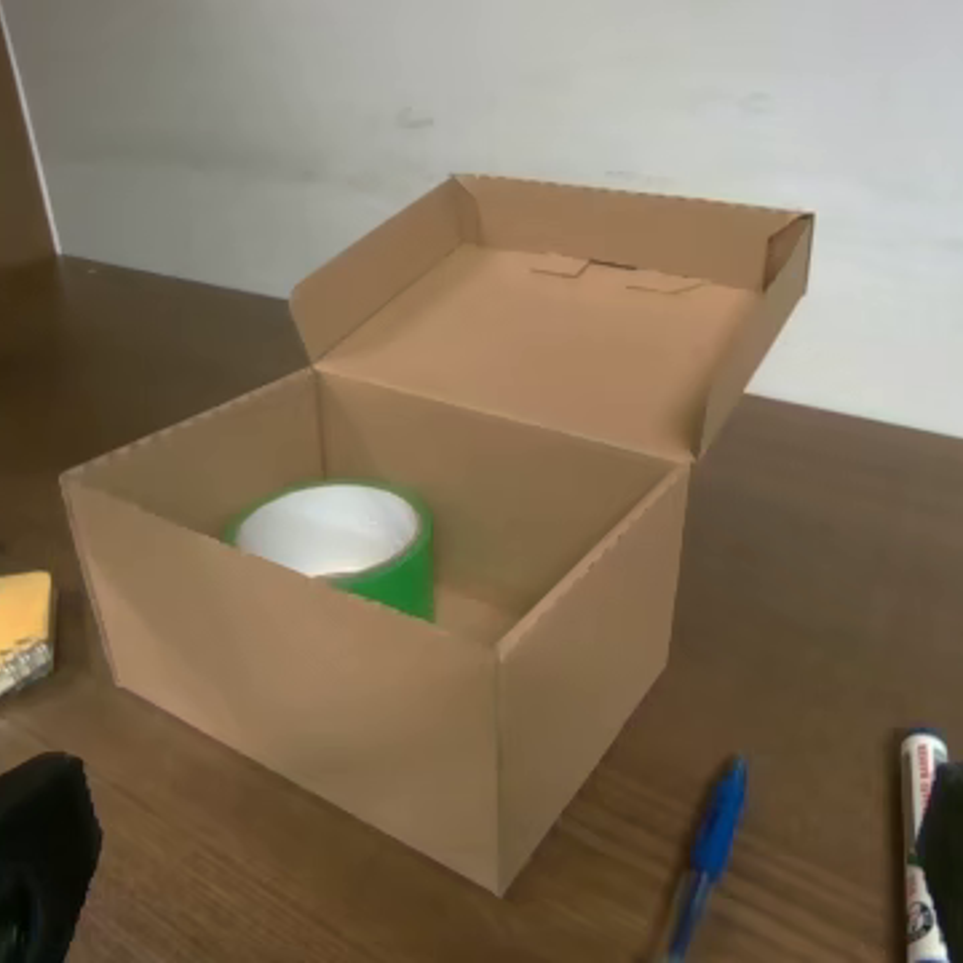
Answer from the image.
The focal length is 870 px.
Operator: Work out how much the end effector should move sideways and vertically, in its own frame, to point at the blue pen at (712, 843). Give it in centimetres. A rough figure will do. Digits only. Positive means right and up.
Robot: [+7, -16]
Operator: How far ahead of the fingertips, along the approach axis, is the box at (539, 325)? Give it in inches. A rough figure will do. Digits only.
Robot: 13
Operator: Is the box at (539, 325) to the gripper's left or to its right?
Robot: right
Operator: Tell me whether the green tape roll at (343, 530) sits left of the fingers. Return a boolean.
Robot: True
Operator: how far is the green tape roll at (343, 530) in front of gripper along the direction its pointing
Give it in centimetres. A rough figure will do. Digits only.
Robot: 27
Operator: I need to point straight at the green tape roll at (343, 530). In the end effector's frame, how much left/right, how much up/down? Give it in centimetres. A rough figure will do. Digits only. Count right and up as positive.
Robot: [-8, -11]
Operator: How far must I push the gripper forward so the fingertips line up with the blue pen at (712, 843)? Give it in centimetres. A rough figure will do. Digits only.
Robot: 14
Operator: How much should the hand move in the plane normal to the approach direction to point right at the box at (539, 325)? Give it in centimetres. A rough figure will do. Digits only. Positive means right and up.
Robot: [+1, -4]
